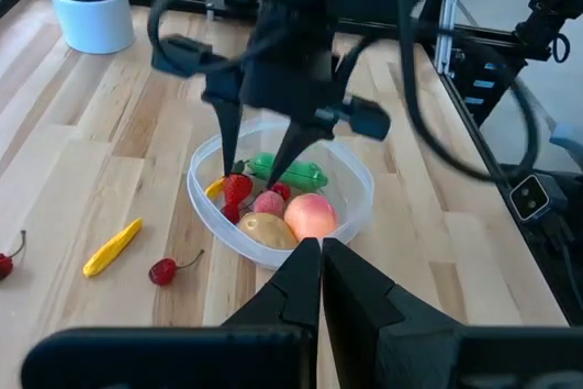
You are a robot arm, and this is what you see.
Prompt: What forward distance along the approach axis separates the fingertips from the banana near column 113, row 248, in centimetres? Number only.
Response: 19.0

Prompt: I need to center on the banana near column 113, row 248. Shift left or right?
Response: left

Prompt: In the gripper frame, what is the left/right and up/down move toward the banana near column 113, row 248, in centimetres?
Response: left by 17.6, then down by 10.2

